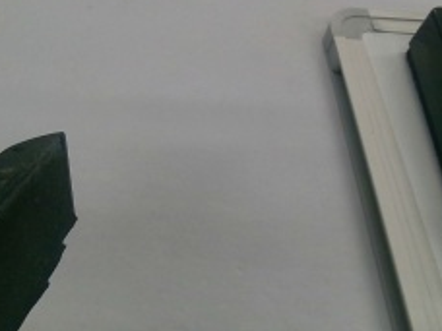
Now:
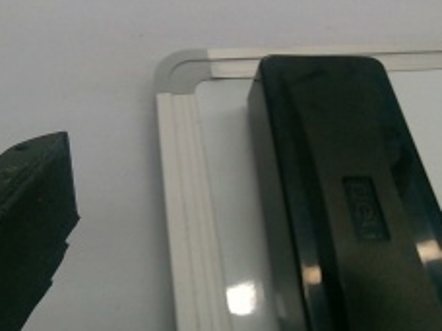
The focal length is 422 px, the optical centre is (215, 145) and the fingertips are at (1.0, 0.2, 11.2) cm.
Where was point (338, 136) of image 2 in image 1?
out of view
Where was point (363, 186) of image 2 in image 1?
out of view
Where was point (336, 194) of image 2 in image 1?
out of view
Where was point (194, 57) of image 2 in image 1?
[358, 13]
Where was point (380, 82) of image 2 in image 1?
out of view
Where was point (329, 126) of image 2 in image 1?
out of view
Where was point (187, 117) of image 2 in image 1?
[359, 55]
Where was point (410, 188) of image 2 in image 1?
out of view
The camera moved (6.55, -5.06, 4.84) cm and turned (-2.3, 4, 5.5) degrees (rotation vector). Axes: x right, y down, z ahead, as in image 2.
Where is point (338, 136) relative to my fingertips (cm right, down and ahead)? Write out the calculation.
In image 1: out of view, so can't triangulate
Depth: about 14.0 cm
Right of the camera = (x - centre x) * depth / focal length = (338 - 215) * 14.0 / 422 = 4.1 cm
Down from the camera = (y - centre y) * depth / focal length = (136 - 145) * 14.0 / 422 = -0.3 cm
From the fingertips = (right, down, depth) - fingertips = (4.1, -0.3, 14.0) - (1.0, 0.2, 11.2) = (3.1, -0.5, 2.8) cm
Would the fingertips close on that exact spot? no
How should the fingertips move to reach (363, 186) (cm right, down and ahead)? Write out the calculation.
In image 1: out of view, so can't triangulate
Depth: about 13.1 cm
Right of the camera = (x - centre x) * depth / focal length = (363 - 215) * 13.1 / 422 = 4.6 cm
Down from the camera = (y - centre y) * depth / focal length = (186 - 145) * 13.1 / 422 = 1.3 cm
From the fingertips = (right, down, depth) - fingertips = (4.6, 1.3, 13.1) - (1.0, 0.2, 11.2) = (3.6, 1.1, 1.9) cm
Would the fingertips close on that exact spot? no
